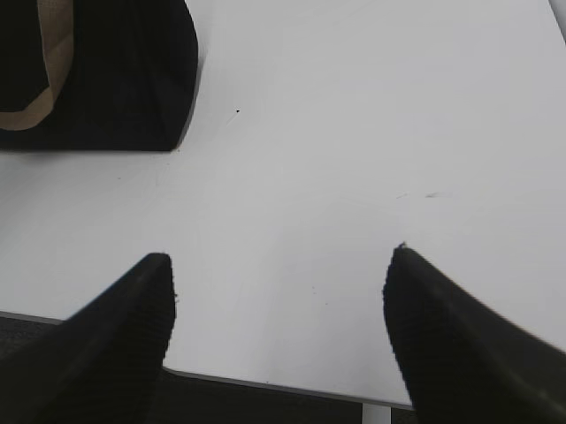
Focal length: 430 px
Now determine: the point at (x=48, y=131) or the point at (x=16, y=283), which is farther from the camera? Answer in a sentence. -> It would be the point at (x=48, y=131).
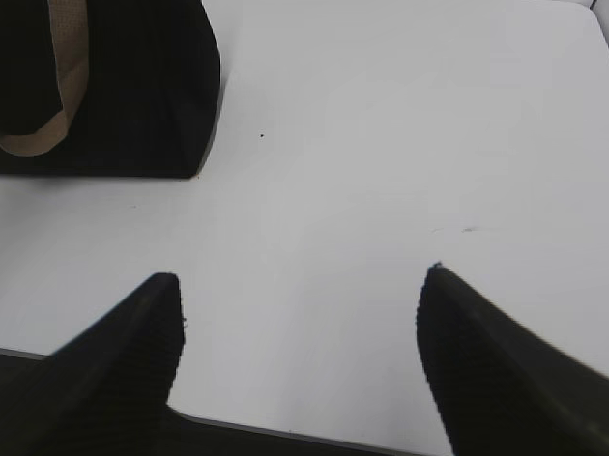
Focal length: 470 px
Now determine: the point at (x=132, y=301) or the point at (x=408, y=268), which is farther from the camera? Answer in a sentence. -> It would be the point at (x=408, y=268).
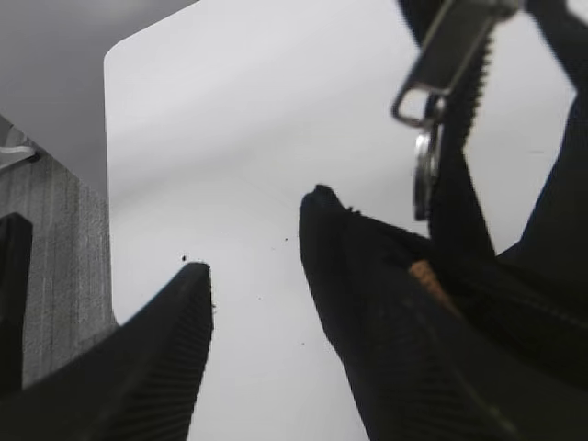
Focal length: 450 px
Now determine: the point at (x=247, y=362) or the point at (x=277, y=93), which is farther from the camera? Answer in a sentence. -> It would be the point at (x=277, y=93).
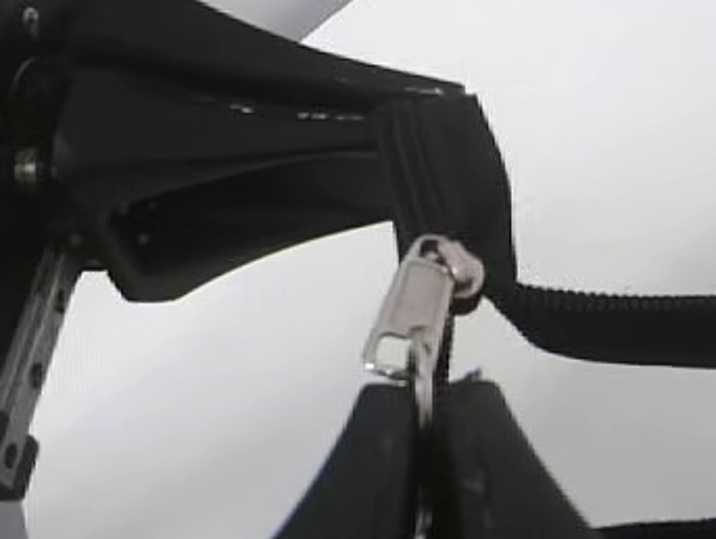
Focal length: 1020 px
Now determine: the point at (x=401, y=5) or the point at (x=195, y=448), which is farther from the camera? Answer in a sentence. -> It would be the point at (x=401, y=5).
